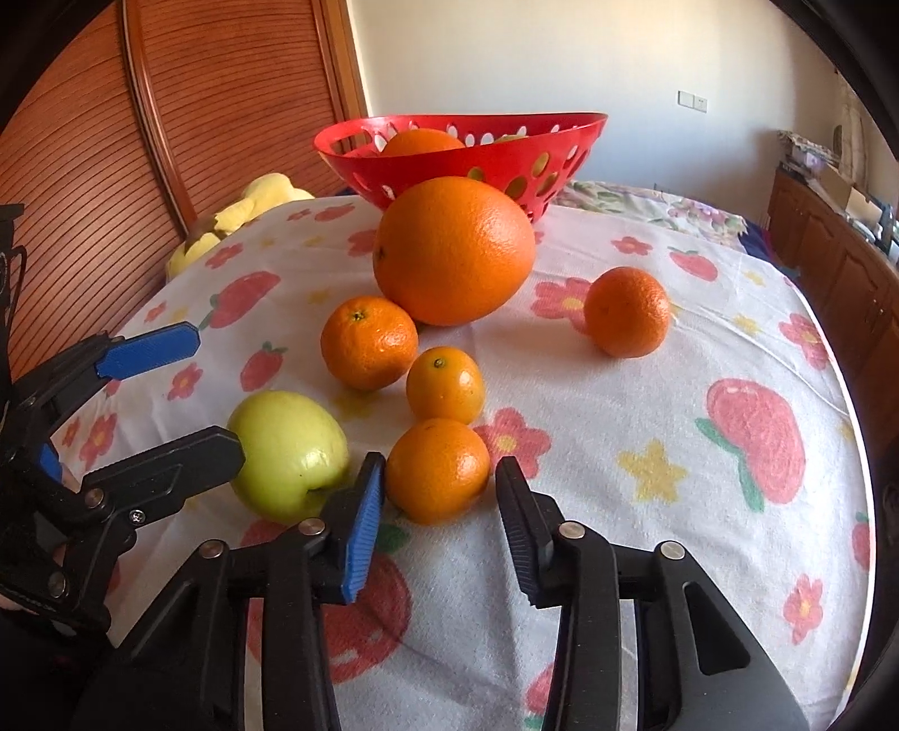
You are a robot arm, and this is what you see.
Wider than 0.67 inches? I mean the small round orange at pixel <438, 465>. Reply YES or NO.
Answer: YES
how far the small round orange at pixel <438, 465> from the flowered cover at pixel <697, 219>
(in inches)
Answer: 49.3
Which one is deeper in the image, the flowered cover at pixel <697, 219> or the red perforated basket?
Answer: flowered cover
